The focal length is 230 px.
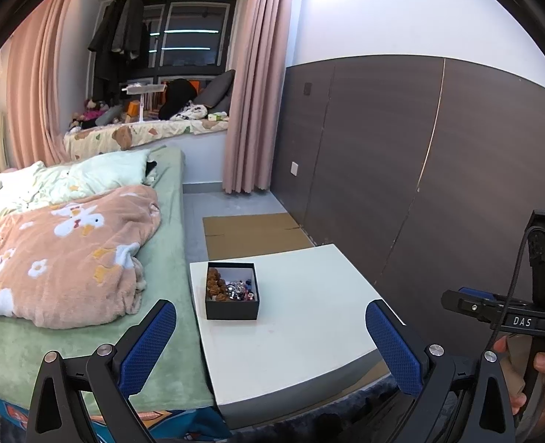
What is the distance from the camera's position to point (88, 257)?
1.261 feet

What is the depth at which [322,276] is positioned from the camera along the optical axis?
580mm

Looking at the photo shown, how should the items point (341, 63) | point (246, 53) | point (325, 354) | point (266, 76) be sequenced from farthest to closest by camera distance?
point (266, 76)
point (246, 53)
point (341, 63)
point (325, 354)

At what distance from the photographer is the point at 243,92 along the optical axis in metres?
1.533

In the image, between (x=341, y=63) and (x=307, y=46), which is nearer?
(x=341, y=63)

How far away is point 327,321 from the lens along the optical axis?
453 millimetres

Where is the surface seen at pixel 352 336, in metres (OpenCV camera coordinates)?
(0.172, 0.243, 0.420)

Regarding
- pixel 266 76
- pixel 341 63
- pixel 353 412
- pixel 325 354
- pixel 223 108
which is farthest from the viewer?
pixel 223 108

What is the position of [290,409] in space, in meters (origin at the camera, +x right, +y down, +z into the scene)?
(0.052, 0.513, 0.465)

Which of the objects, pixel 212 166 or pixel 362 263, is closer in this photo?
pixel 362 263

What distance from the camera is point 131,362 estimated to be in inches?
2.31

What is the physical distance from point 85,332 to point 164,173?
97.7cm

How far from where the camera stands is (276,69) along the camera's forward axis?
1535 mm

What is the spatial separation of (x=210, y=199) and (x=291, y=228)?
0.768 metres

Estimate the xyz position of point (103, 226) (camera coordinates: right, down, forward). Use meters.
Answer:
(-0.464, 0.007, 0.499)

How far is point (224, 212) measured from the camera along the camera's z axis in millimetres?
1735

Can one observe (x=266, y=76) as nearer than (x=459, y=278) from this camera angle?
No

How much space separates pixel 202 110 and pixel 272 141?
0.696m

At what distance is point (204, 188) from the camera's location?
6.548 ft

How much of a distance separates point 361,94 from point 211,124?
1.230 m

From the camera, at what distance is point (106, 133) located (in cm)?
139.4

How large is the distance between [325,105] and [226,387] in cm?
143.2

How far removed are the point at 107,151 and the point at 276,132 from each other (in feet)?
4.775
